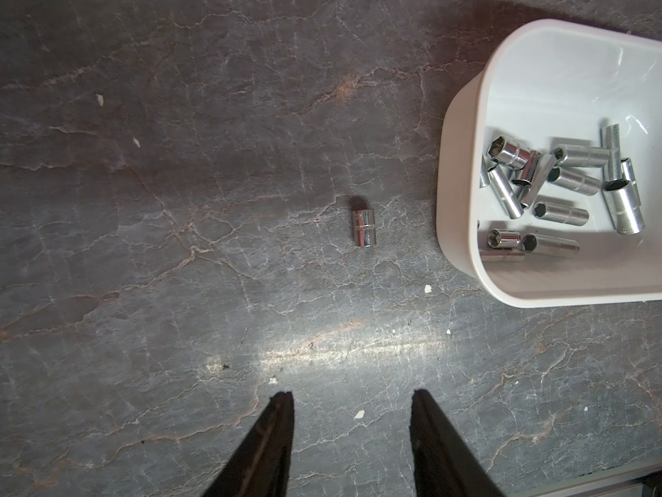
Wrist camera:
Input: Assess: does a 0.4 m forward motion of the gripper take the fingertips past the slim socket seen at (548, 211)? True or false?
Output: true
Input: Which sideways direction is away from the white storage box seen at (567, 78) for the gripper, left or right?
Output: left
Input: To open up space between the gripper and the slim socket seen at (548, 211), which way should the gripper move sideways?
Output: left
